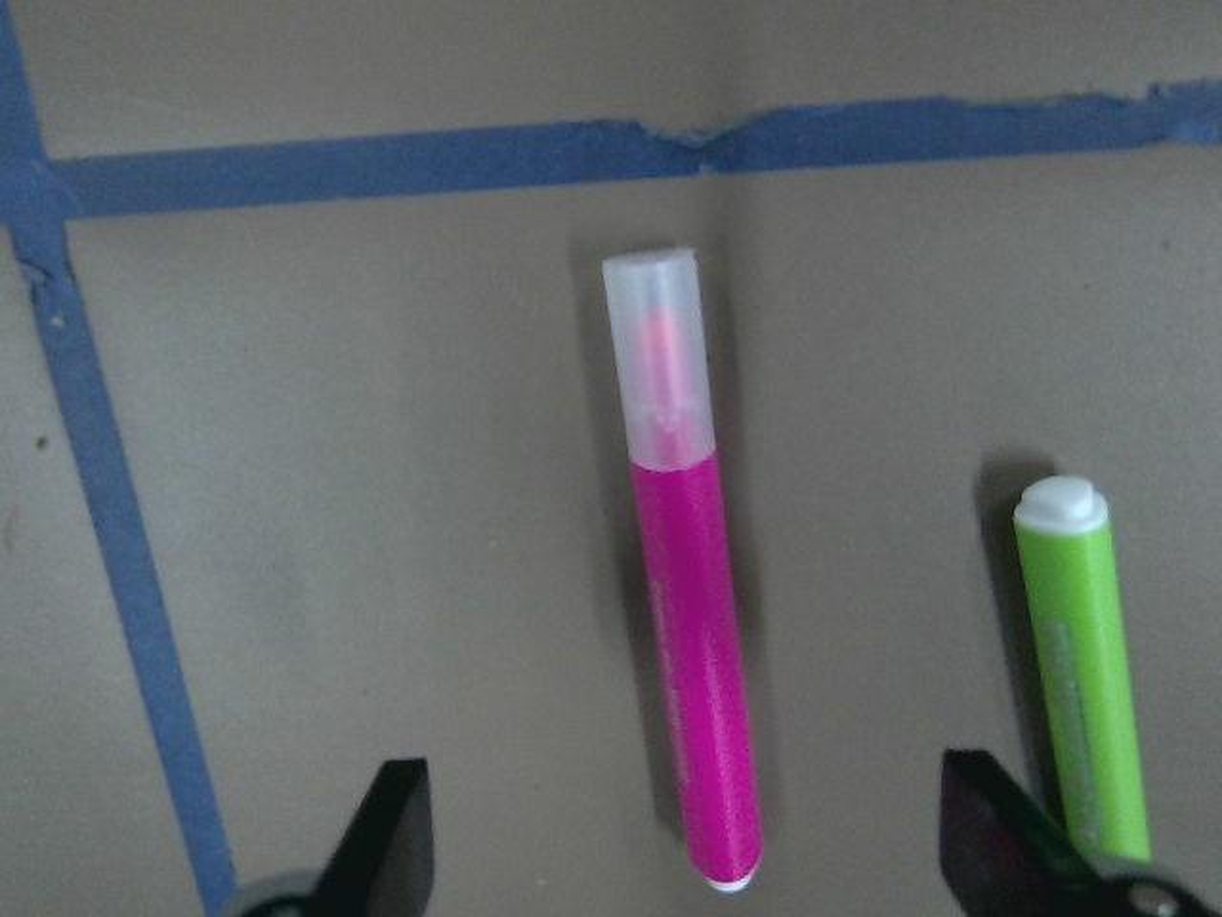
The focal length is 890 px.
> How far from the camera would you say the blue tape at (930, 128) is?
About 14.4 centimeters.
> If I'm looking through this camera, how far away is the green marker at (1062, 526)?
About 15.5 centimeters.
